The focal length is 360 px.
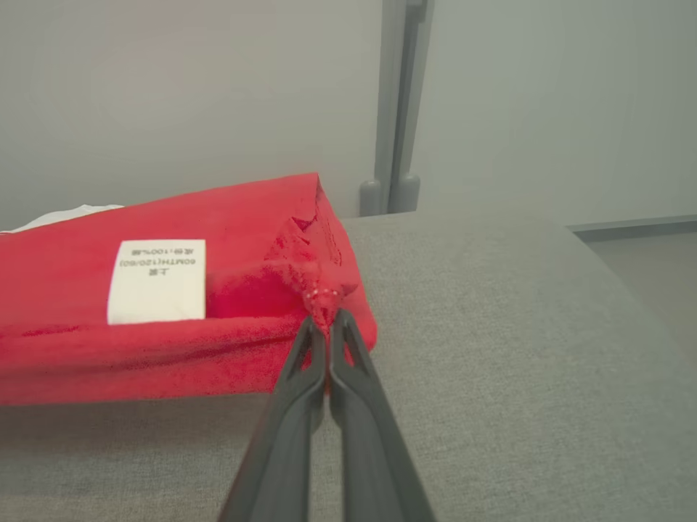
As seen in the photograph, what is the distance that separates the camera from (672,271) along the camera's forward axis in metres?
0.79

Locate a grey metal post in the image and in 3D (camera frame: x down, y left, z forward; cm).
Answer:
(396, 109), at (-22.6, -6.9, 56.3)

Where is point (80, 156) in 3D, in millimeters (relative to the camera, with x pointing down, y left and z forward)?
(-164, 416, 535)

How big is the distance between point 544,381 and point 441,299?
87 mm

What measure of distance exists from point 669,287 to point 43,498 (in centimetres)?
100.7

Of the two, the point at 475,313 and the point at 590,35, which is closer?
the point at 475,313

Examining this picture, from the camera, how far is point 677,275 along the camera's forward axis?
778mm

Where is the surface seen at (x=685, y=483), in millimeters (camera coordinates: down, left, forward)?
(124, -189, 195)

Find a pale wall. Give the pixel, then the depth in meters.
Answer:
[112, 93], 0.484 meters

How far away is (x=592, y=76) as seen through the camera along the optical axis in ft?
1.83

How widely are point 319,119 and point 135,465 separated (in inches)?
19.72

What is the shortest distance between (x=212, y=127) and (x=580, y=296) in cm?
51.1

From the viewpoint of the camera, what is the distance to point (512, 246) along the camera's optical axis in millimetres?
329

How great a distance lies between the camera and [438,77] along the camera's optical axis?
1.766ft

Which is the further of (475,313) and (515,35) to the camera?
(515,35)

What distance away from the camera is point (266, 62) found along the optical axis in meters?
0.49

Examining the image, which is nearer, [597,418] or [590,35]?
[597,418]

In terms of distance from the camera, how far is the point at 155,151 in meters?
0.55

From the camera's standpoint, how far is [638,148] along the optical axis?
2.149 ft
